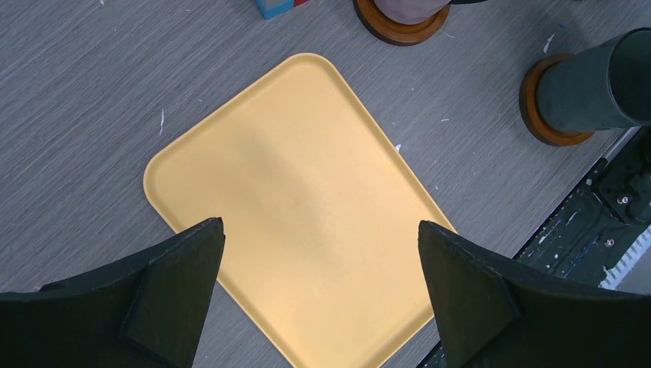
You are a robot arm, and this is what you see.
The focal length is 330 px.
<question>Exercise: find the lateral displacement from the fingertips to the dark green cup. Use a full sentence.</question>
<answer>The side offset from the fingertips to the dark green cup works out to 0.258 m to the right.</answer>
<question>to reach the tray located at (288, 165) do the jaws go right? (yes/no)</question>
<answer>no</answer>
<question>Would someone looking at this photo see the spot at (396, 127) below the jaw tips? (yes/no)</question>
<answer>No.</answer>
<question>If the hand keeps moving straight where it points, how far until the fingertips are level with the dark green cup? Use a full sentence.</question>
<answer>To be level with the dark green cup, the gripper must still advance 0.187 m.</answer>
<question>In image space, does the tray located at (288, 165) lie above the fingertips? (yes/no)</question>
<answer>Yes.</answer>
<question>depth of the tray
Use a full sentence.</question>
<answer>The tray appears at a camera distance of 0.339 m.</answer>
